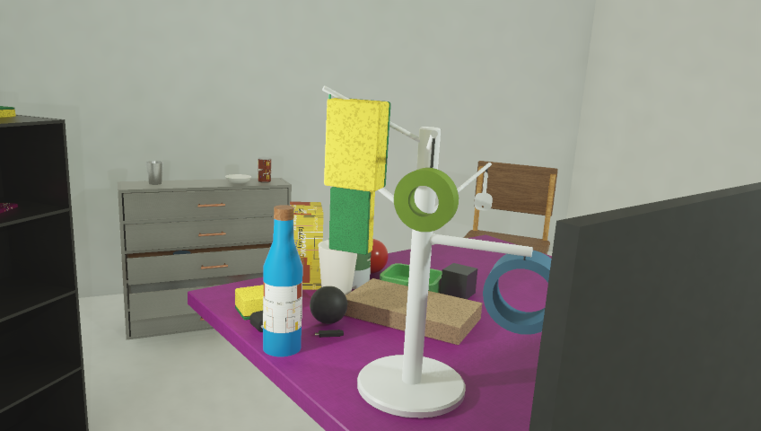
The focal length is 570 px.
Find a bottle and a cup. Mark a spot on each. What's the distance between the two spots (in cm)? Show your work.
Bottle: at (283, 288), depth ≈ 86.2 cm
Cup: at (336, 268), depth ≈ 108.1 cm
Gap across the image ≈ 6.5 cm
Depth gap = 108.1 − 86.2 = 21.9 cm
Total distance = √(gap across the image² + depth gap²) = √(6.5² + 21.9²) = 22.8 cm
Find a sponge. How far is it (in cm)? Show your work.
Location: (356, 144)
Edges: (353, 188), (359, 99)
Size in the image = √((359 − 353)² + (188 − 99)²) = 89 px
Real size ≈ 10.8 cm
Depth = focal length × real size / size in the image = 570 × 10.8 / 89 = 69.2 cm
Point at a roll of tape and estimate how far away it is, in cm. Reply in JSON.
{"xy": [498, 304], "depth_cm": 76.2}
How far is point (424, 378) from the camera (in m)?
0.821
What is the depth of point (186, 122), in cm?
315.7
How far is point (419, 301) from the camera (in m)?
0.773
